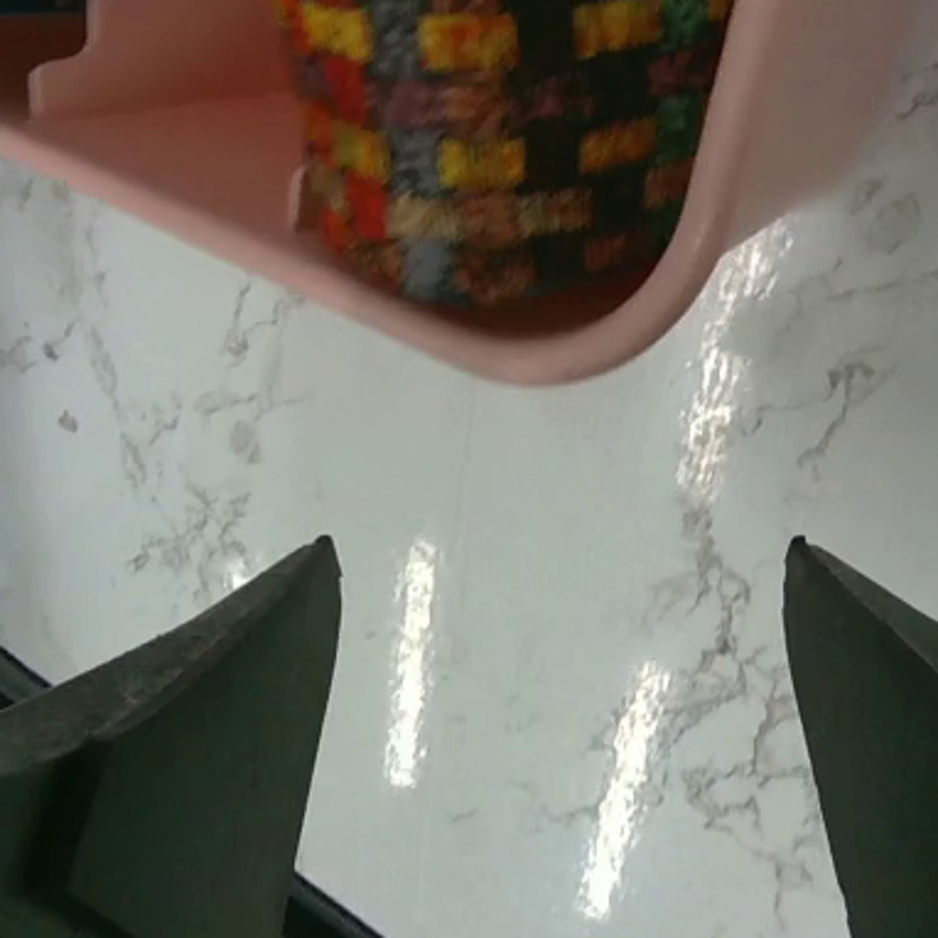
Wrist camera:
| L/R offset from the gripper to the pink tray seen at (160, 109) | 2.8 inches to the left. |
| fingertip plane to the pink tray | 2.9 inches. |
